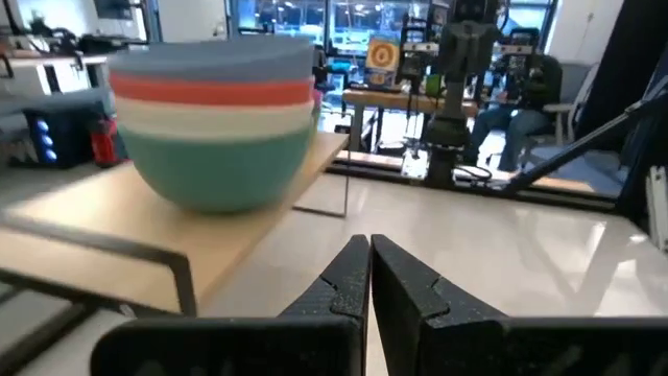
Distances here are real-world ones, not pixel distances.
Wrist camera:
The spot at pixel (349, 266) lies at a distance from the spot at pixel (323, 155) of about thirty-nine centimetres.
A straight line from the spot at pixel (227, 156) to the spot at pixel (336, 28) would be four hundred five centimetres long.
The estimated depth of the spot at pixel (631, 94) from the camera is three hundred twenty-four centimetres.
From where the picture was taken, the spot at pixel (115, 264) is about twenty-two centimetres away.
The spot at pixel (336, 28) has a depth from the camera of three hundred eighty-five centimetres.
Of the spot at pixel (90, 173) and the spot at pixel (227, 156), the one sitting further away is the spot at pixel (90, 173).
The Euclidean distance from the spot at pixel (90, 173) to the spot at pixel (115, 264) measures two hundred eighty-seven centimetres.
The picture puts the spot at pixel (349, 266) at a depth of eight centimetres.
